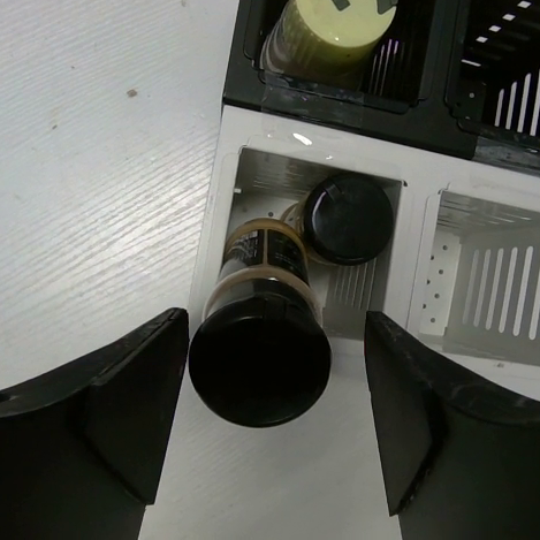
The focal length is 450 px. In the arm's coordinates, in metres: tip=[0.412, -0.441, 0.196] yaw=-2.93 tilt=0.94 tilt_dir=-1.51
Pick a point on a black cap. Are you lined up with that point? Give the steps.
Black cap: at (261, 350)
Going straight down, the gripper lands at: (274, 318)
Error right in the picture ≈ -0.008 m
Error up in the picture ≈ -0.007 m
Picture right, in the arm's axes = (cos(yaw), sin(yaw)) = (cos(-2.93), sin(-2.93)) = (-0.978, -0.210)
Picture up, in the arm's axes = (-sin(yaw), cos(yaw)) = (0.210, -0.978)
Move = error right × picture right + error up × picture up = -0.008 × (-0.978, -0.210) + (-0.007) × (0.210, -0.978) = (0.006, 0.009) m
Target = tip + move = (0.412, -0.441) + (0.006, 0.009) = (0.418, -0.432) m
Length of the move = √(0.006² + 0.009²) = 0.011 m
Lined up (within 0.02 m)? 0.011 < 0.02, so yes
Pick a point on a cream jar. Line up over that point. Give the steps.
Cream jar: at (334, 15)
Going straight down, the gripper lands at: (274, 318)
Error right in the picture ≈ 0.032 m
Error up in the picture ≈ 0.128 m
Picture right, in the arm's axes = (cos(yaw), sin(yaw)) = (cos(-2.93), sin(-2.93)) = (-0.978, -0.210)
Picture up, in the arm's axes = (-sin(yaw), cos(yaw)) = (0.210, -0.978)
Move = error right × picture right + error up × picture up = 0.032 × (-0.978, -0.210) + 0.128 × (0.210, -0.978) = (-0.004, -0.132) m
Target = tip + move = (0.412, -0.441) + (-0.004, -0.132) = (0.408, -0.573) m
Length of the move = √((-0.004)² + (-0.132)²) = 0.132 m
Already lined up (within 0.02 m)? 0.132 ≥ 0.02, so no
